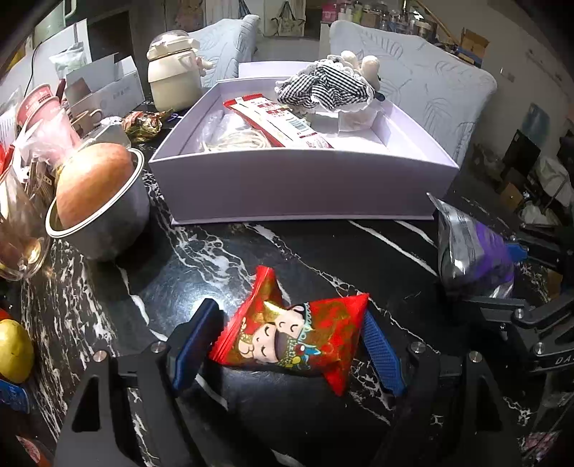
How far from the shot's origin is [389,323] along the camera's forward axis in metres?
0.088

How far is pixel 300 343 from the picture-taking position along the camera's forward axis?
8.3 cm

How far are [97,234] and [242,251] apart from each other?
10.2cm

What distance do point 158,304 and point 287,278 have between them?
8.6 centimetres

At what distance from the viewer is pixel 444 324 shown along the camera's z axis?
0.113m

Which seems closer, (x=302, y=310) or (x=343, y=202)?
(x=302, y=310)

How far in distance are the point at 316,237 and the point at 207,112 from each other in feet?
0.640

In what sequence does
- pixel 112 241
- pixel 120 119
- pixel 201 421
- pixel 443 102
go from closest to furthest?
pixel 201 421, pixel 112 241, pixel 120 119, pixel 443 102

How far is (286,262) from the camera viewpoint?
14.1 centimetres

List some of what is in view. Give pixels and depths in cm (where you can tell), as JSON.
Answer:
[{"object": "yellow fruit", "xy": [13, 350]}, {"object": "cream pot", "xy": [174, 79], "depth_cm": 25.8}, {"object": "coiled cord", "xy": [237, 140]}, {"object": "black marble table", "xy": [316, 248], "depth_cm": 14.9}, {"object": "round bun", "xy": [95, 194]}, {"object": "striped plush", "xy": [323, 90], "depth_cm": 19.8}]

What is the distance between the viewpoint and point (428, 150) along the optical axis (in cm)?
15.5

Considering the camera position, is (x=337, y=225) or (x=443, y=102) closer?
(x=337, y=225)

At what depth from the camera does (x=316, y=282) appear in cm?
13.3

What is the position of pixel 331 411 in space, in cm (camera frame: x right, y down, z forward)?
(2.4, 8.8, 8.8)

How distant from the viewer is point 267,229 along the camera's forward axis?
0.157m

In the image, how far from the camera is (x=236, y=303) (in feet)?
0.408

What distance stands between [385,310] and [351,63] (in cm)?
25.2

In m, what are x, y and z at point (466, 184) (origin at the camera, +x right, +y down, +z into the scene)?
(0.242, -0.078, 0.213)
